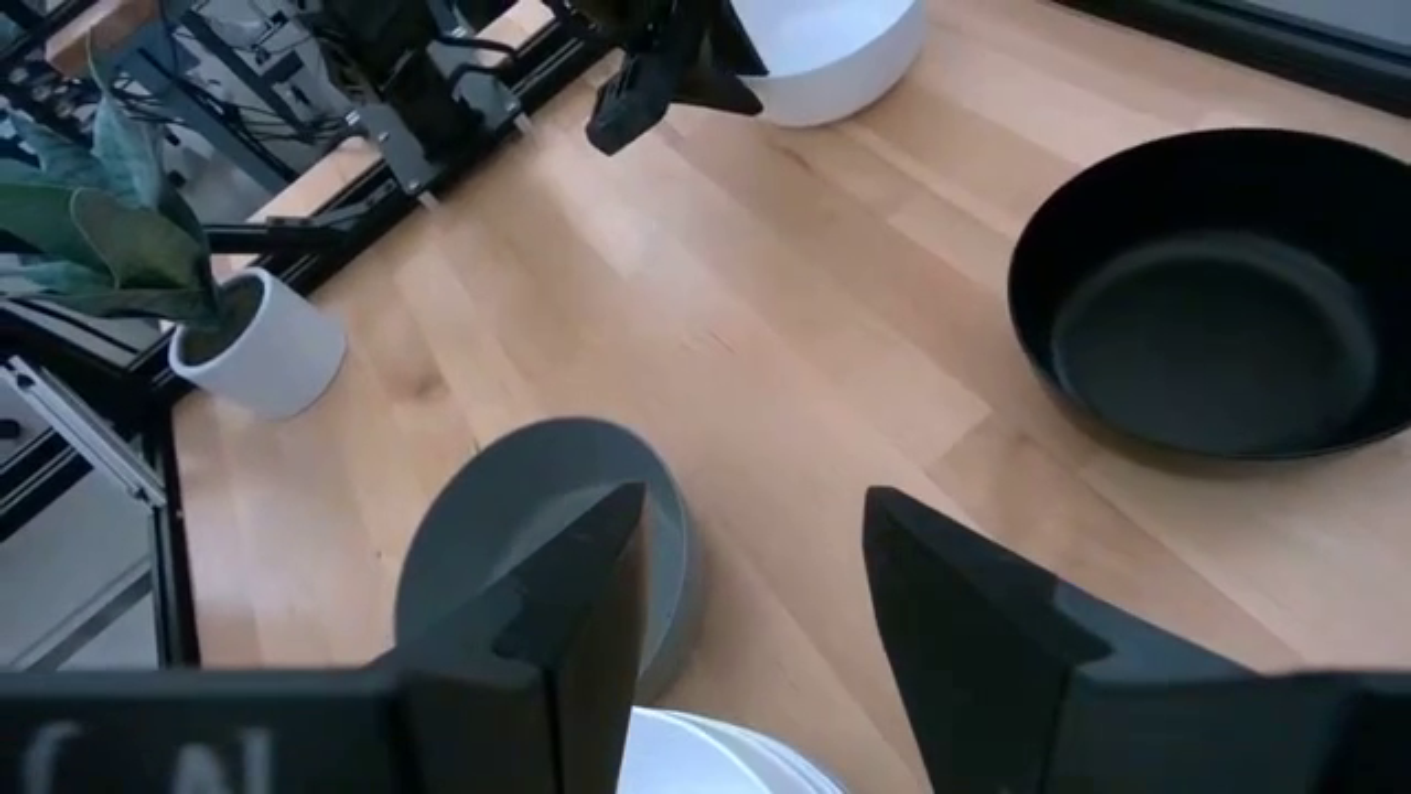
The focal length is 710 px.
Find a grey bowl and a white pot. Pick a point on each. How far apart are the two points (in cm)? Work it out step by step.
Grey bowl: pixel (536, 477), depth ≈ 41.4 cm
White pot: pixel (272, 373), depth ≈ 53.8 cm
Gap in the image plane ≈ 24.1 cm
Depth gap = 53.8 - 41.4 = 12.4 cm
Total distance = √(gap in the image plane² + depth gap²) = √(24.1² + 12.4²) = 27.1 cm
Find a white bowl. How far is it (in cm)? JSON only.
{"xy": [834, 65], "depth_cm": 43.6}
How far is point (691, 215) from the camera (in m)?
0.506
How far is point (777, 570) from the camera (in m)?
0.355
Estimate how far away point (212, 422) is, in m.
0.617
